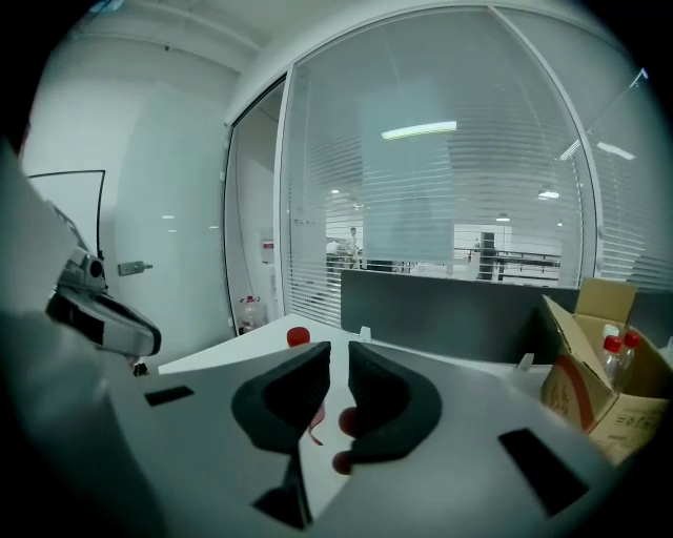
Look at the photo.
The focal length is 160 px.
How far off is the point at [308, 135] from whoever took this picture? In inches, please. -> 25.5
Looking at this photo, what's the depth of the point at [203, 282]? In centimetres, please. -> 112.9
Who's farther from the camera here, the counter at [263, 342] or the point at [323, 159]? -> point at [323, 159]
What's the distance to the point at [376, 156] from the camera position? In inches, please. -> 20.1
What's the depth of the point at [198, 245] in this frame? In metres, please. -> 1.077
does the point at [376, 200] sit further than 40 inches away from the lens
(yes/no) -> No.
